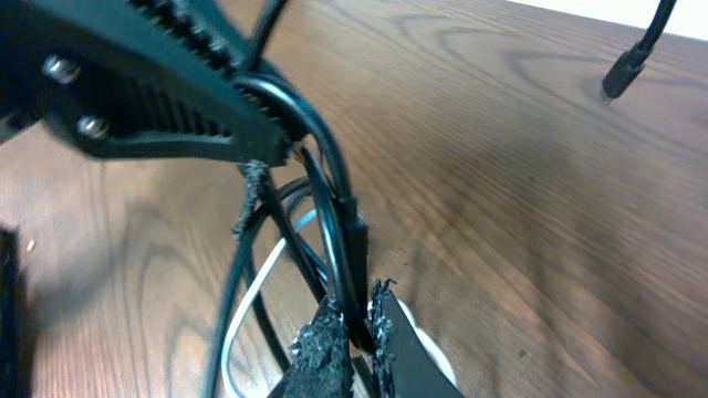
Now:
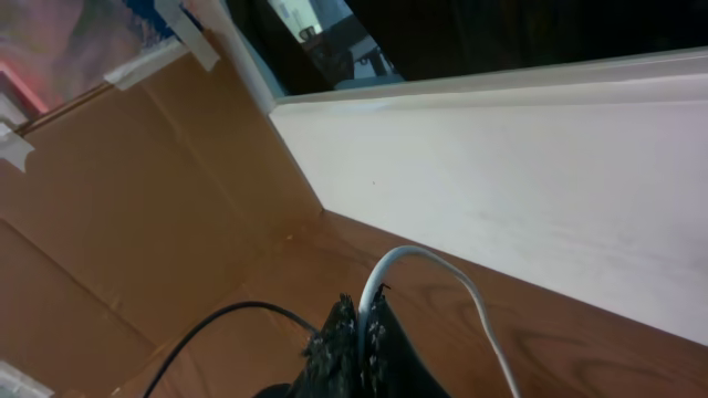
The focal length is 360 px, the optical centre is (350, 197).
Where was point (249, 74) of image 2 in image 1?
out of view
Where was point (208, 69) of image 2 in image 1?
out of view
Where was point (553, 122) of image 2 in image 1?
out of view
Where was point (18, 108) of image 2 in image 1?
out of view
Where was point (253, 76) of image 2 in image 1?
out of view
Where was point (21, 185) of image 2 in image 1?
out of view
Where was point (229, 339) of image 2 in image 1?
hidden
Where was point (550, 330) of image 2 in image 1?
[559, 49]
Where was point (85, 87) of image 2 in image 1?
out of view
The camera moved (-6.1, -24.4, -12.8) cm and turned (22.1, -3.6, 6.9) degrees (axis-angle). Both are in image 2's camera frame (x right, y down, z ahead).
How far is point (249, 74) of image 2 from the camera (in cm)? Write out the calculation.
In image 1: out of view, so can't triangulate
Depth ≈ 100.3 cm
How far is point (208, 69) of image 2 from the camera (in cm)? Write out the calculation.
In image 1: out of view, so can't triangulate
Depth ≈ 95.4 cm
